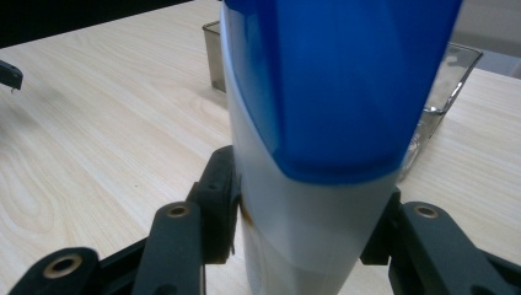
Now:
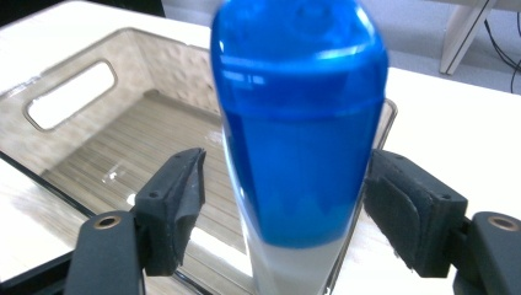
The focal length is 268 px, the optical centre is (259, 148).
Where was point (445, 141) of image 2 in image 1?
[510, 109]
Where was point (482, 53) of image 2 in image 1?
out of view
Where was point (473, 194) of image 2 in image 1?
out of view
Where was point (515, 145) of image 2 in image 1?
out of view
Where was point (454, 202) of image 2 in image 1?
on the gripper
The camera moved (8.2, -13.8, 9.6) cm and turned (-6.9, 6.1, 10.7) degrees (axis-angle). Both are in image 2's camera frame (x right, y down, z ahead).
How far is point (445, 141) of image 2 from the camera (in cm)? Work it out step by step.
In image 1: (510, 109)
Lens distortion: small
With the camera's turn undone = (510, 109) rotated by (6.9, -6.1, -10.7) degrees = (455, 39)
Parallax in y = 39 - 141 = -102 px
Pixels from centre = 39 - 148 = -109 px
Depth = (focal length * move down - pixels from centre * move ahead) / parallax = (268 * (-13.8) - (-109) * 9.6) / (-102) = (-3698.4 - (-1046.4)) / (-102) = -2652 / (-102) = 26.0 cm
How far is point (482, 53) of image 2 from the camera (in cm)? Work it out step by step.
In image 1: out of view, so can't triangulate
Depth ≈ 147.1 cm
